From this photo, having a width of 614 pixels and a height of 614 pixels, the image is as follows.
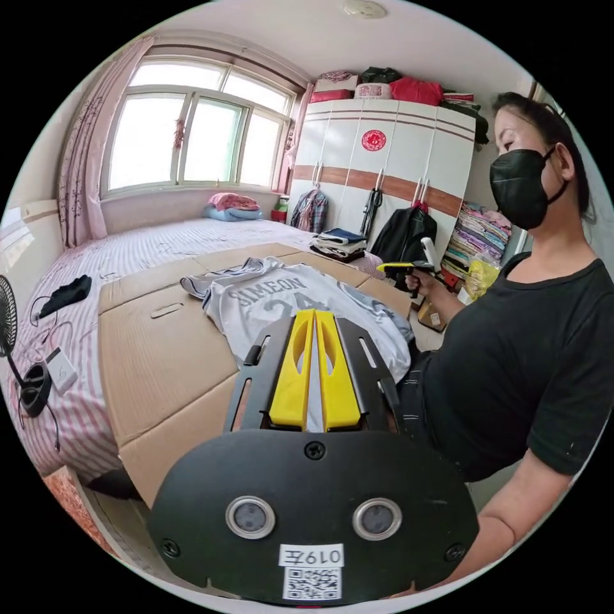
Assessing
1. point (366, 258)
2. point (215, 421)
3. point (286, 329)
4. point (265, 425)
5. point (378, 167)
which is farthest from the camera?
point (378, 167)

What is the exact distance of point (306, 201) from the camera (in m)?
2.123

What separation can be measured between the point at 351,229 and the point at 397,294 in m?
1.619

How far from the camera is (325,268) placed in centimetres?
85.5

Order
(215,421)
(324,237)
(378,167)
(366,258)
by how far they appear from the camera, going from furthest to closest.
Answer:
(378,167) → (366,258) → (324,237) → (215,421)

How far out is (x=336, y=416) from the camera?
6.2cm

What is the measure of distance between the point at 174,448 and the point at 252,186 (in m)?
3.159

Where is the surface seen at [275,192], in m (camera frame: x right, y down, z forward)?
(-0.565, -2.007, 2.623)

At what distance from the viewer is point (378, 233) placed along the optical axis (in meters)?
1.878

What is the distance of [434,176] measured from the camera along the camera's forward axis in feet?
4.175

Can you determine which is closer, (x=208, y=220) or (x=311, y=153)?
(x=208, y=220)

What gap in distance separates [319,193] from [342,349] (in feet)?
8.201

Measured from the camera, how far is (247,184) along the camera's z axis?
2.281m

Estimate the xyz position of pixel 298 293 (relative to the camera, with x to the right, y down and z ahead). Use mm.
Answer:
(-34, -57, 584)

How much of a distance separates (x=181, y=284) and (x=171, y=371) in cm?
32.1

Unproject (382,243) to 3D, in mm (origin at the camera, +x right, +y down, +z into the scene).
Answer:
(806, -740, 1788)

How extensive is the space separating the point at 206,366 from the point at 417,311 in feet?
7.242

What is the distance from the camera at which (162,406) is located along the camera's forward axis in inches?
8.26

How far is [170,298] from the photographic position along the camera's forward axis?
1.475ft

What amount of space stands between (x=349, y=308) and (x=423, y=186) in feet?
6.140

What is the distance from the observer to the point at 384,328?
0.509m

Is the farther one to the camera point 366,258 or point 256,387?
point 366,258

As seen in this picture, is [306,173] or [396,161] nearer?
[396,161]
